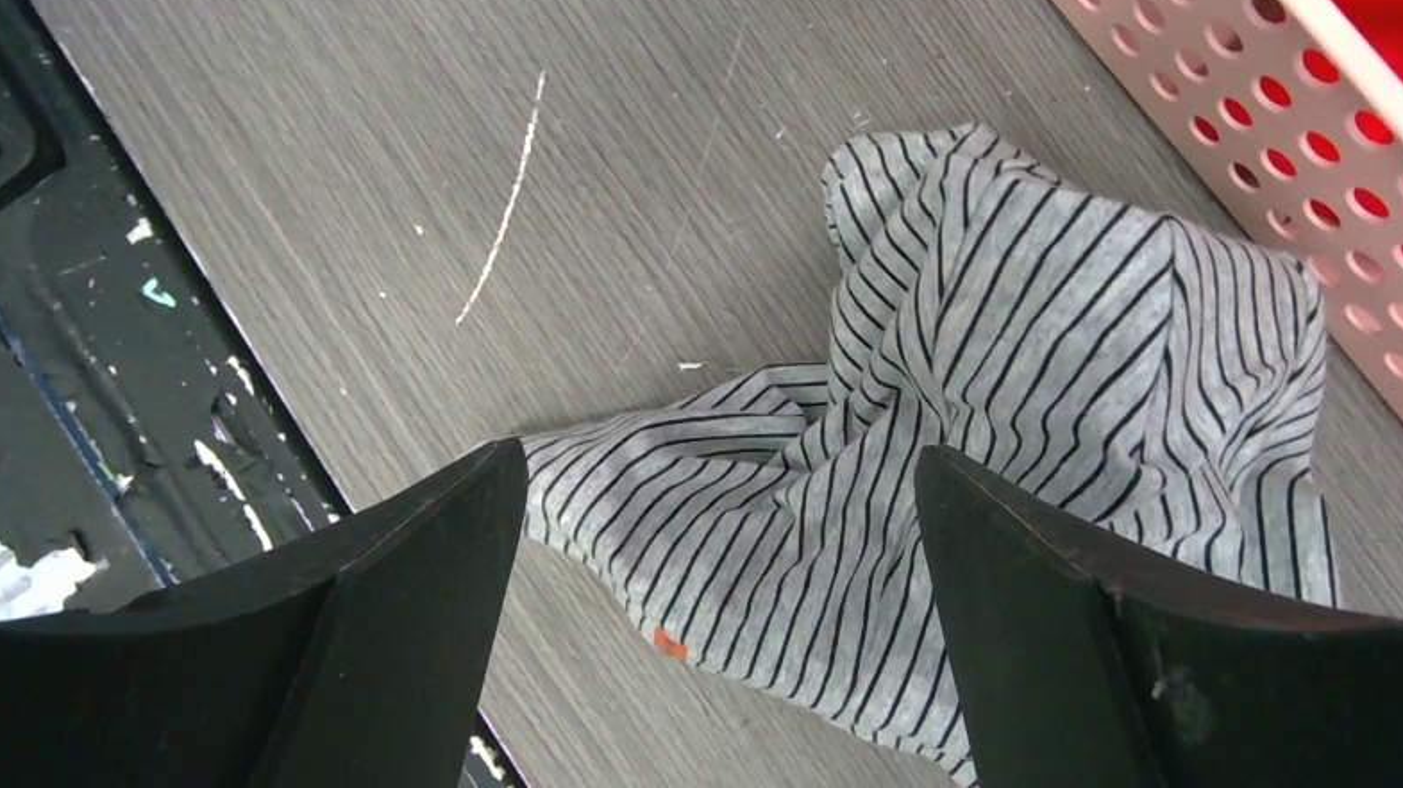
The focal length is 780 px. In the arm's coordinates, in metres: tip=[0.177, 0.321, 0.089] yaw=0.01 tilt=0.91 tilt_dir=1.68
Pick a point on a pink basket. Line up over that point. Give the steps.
Pink basket: pixel (1294, 122)
Where the gripper would land: (747, 439)
Error right in the image ≈ 0.117 m
Error up in the image ≈ 0.069 m
Image right, in the arm's axes = (cos(yaw), sin(yaw)) = (cos(0.01), sin(0.01)) = (1.000, 0.010)
Image up, in the arm's axes = (-sin(yaw), cos(yaw)) = (-0.010, 1.000)
Move = error right × image right + error up × image up = 0.117 × (1.000, 0.010) + 0.069 × (-0.010, 1.000) = (0.116, 0.070) m
Goal = tip + move = (0.177, 0.321) + (0.116, 0.070) = (0.293, 0.391) m
Length of the move = √(0.116² + 0.070²) = 0.135 m
Lined up before the move (within 0.02 m)? 0.135 ≥ 0.02, so no
